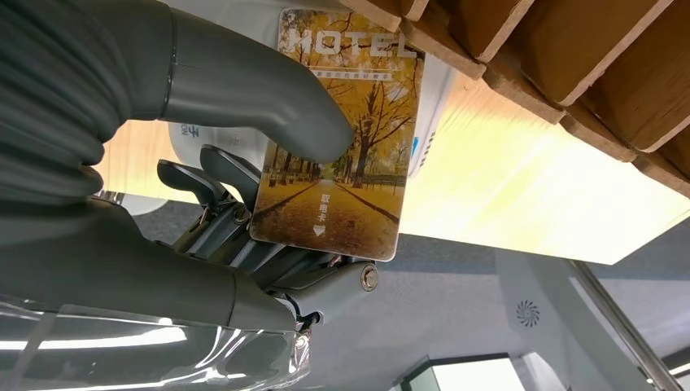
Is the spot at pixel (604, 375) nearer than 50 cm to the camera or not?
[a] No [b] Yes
a
